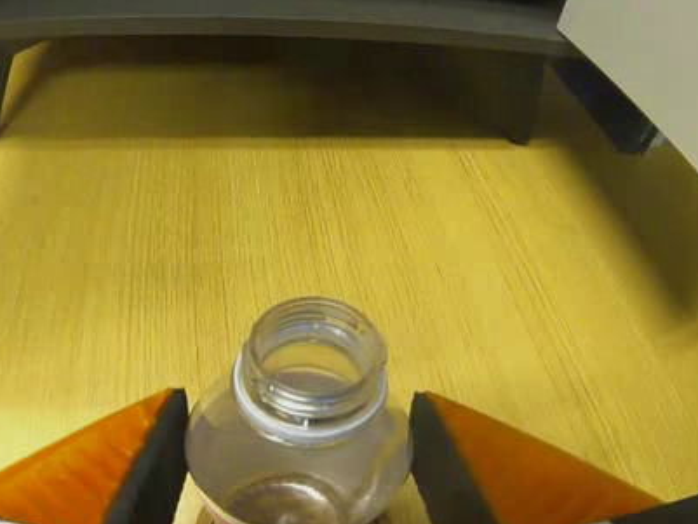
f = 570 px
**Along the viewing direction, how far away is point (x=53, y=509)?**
0.090 m

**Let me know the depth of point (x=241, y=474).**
0.125 m

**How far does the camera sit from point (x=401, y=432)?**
0.145 m

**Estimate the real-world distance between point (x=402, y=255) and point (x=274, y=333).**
0.262 m

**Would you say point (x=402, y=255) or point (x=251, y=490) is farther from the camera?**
point (x=402, y=255)

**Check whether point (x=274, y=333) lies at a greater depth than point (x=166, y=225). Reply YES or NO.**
NO

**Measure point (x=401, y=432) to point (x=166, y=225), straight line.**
0.268 m

